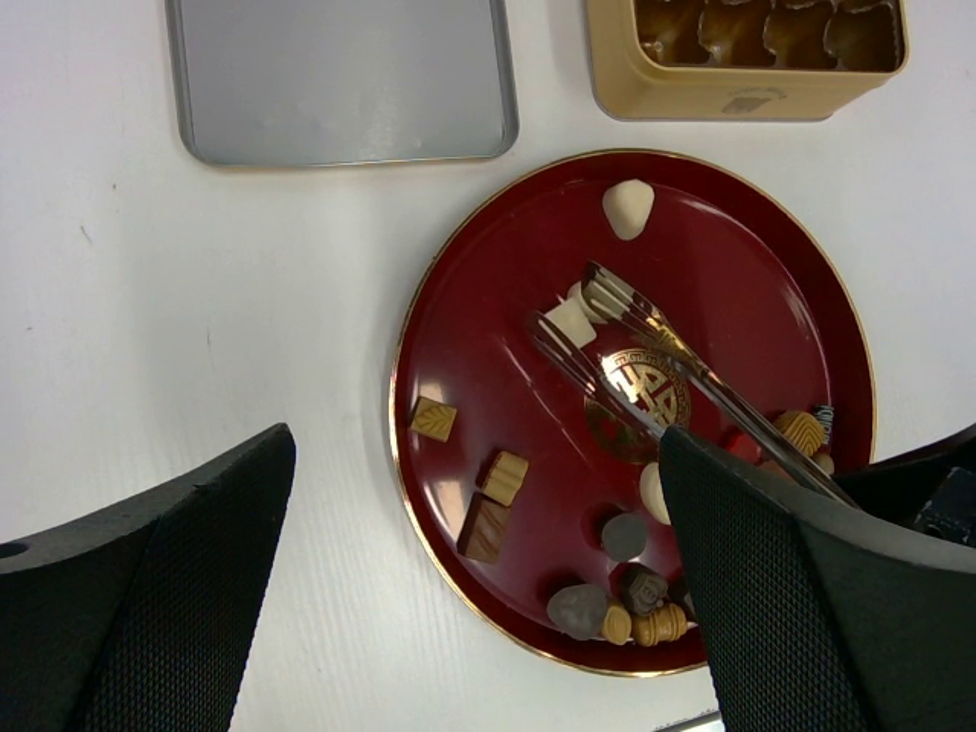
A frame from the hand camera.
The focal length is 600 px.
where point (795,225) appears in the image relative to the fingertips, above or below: Above
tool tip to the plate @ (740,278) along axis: 21 cm
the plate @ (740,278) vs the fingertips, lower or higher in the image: Higher
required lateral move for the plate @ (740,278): Right
